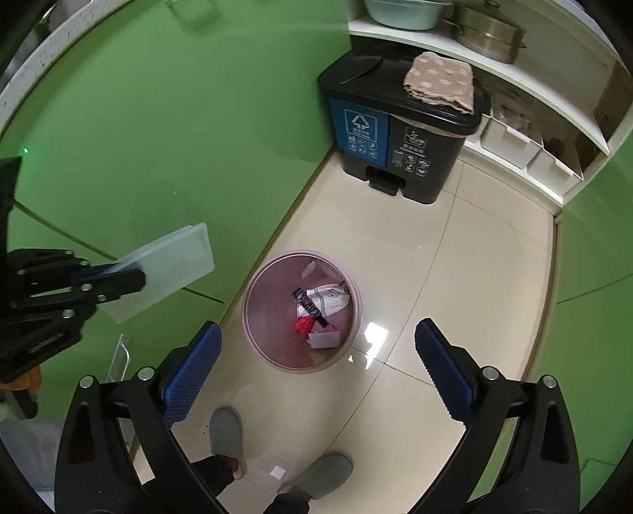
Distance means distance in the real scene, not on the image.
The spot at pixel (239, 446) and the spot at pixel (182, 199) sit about 70.6 cm from each other.
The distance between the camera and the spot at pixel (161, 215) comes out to 34.3 cm.
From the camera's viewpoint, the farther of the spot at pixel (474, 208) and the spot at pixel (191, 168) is the spot at pixel (474, 208).
